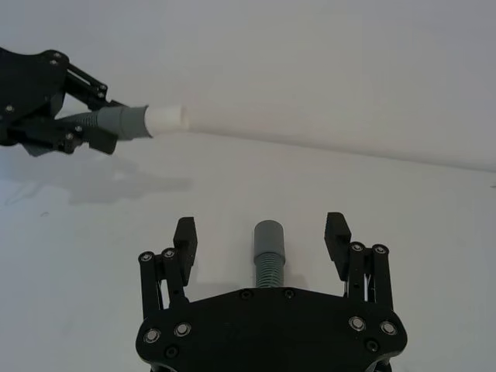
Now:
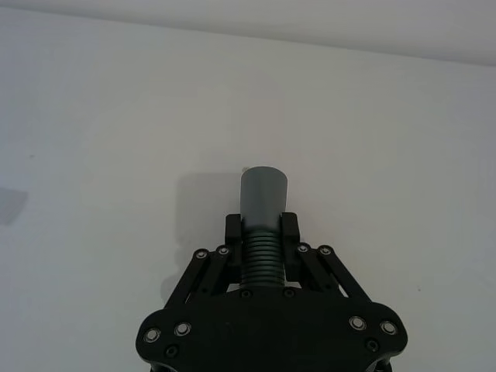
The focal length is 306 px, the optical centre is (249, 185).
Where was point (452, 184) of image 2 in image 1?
[410, 246]
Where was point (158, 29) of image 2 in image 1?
[209, 141]
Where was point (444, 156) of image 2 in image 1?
[405, 228]
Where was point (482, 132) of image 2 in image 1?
[431, 214]
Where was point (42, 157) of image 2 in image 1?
[134, 220]
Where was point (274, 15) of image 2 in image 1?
[289, 135]
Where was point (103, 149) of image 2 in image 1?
[174, 216]
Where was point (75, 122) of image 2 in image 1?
[155, 198]
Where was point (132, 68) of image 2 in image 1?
[192, 165]
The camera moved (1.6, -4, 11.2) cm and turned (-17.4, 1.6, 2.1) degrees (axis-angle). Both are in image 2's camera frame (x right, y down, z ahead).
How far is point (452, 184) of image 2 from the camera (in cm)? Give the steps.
In image 1: (410, 246)
Lens distortion: small
With the camera's turn undone = (410, 246) rotated by (17.4, -1.6, -2.1) degrees = (398, 146)
Disparity in x = 398 − 452 = -54 px
Pixels from centre = 398 − 249 = 149 px
Depth = (focal length × move right − pixels from centre × move ahead) / disparity = (306 × 1.6 − 149 × 11.2) / (-54) = (489.6 − 1668.8) / (-54) = -1179.2 / (-54) = 21.8 cm
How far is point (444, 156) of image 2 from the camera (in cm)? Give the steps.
In image 1: (405, 228)
Lens distortion: small
With the camera's turn undone = (405, 228) rotated by (17.4, -1.6, -2.1) degrees = (395, 129)
Disparity in x = 395 − 444 = -49 px
Pixels from centre = 395 − 249 = 146 px
Depth = (focal length × move right − pixels from centre × move ahead) / disparity = (306 × 1.6 − 146 × 11.2) / (-49) = (489.6 − 1635.2) / (-49) = -1145.6 / (-49) = 23.4 cm
